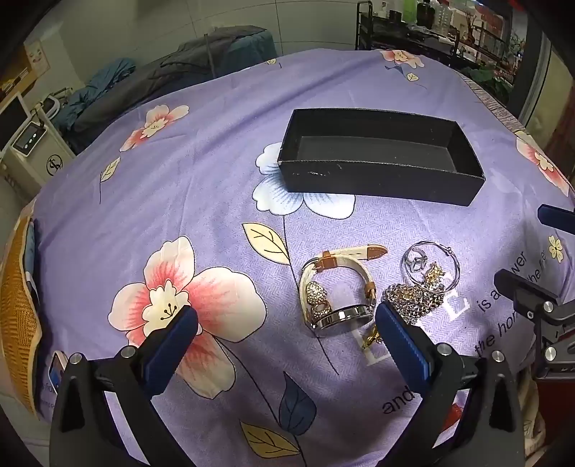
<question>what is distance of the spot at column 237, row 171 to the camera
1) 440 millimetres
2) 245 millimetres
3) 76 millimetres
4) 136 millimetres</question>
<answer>2) 245 millimetres</answer>
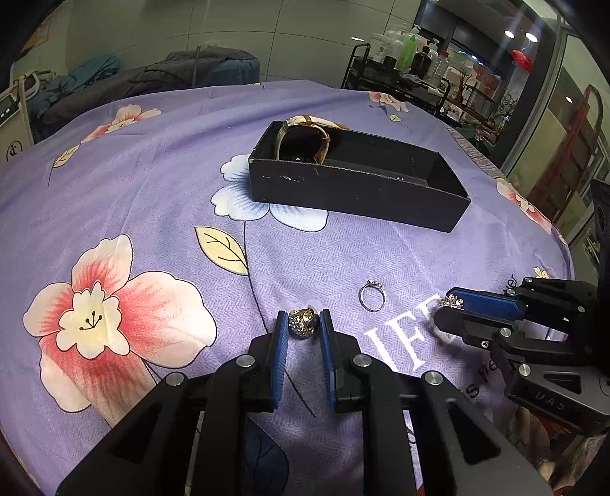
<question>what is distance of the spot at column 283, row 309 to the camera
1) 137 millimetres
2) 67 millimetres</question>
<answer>1) 137 millimetres</answer>
